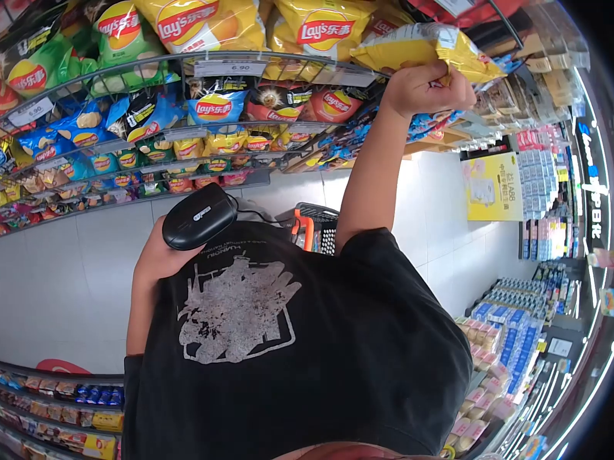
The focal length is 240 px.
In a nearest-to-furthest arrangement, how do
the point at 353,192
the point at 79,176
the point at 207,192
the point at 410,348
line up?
the point at 410,348
the point at 207,192
the point at 353,192
the point at 79,176

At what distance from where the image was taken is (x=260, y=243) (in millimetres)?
414

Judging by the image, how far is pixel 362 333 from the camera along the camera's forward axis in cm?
21.5

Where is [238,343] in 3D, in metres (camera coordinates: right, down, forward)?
(-0.073, 0.126, 0.232)

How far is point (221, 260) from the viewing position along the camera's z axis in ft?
1.168

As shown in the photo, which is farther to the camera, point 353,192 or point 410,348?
point 353,192

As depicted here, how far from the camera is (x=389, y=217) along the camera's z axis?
398mm

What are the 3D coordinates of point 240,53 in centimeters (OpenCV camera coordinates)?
(-8.0, -23.8, 24.1)

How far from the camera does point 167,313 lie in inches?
11.13

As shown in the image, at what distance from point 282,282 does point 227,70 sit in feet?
1.025

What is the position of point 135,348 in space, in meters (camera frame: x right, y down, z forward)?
(-0.293, 0.215, 0.294)

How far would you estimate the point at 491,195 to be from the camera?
2.557 metres

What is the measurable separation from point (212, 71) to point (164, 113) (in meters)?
0.210

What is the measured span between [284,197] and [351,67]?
1.222 meters

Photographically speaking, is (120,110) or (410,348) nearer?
(410,348)

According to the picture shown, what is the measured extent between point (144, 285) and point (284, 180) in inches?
52.29

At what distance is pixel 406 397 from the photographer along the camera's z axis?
16.0cm

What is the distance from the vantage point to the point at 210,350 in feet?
0.723

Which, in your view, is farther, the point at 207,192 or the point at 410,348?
the point at 207,192

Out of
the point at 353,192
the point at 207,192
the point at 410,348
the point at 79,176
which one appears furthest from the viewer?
the point at 79,176

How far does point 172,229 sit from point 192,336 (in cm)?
13.6

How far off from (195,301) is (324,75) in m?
0.405

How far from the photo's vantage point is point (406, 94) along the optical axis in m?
0.258
